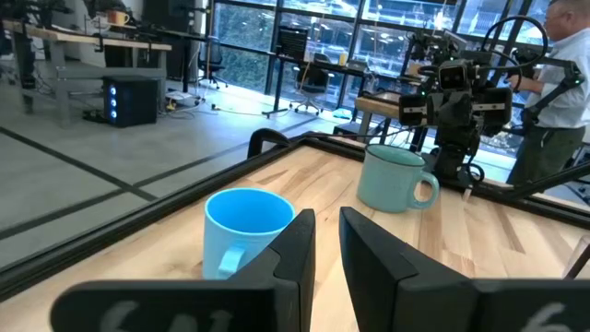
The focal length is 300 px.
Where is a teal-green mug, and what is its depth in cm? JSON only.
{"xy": [392, 175], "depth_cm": 50.7}
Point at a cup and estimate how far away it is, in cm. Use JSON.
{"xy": [120, 17], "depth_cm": 303.4}
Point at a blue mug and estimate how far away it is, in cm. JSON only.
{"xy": [249, 213], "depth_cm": 32.9}
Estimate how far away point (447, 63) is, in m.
0.539
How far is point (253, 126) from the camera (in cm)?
395.0
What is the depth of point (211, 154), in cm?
286.2
